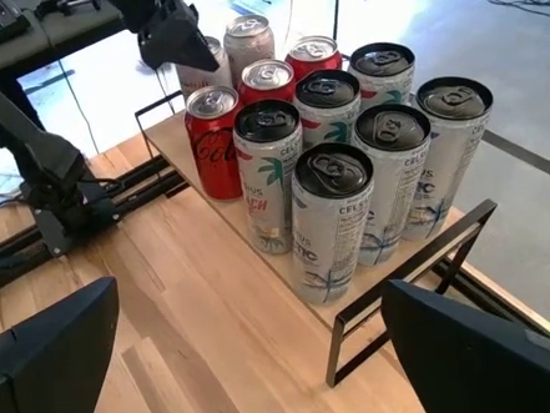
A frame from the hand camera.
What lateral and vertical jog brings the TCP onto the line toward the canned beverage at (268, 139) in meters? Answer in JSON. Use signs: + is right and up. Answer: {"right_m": 0.025, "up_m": 0.007}
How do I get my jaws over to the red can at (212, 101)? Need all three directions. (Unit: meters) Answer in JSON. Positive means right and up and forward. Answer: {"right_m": -0.022, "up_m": 0.028, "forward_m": 0.334}
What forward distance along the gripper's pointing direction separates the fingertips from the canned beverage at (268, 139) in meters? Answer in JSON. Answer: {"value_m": 0.225}
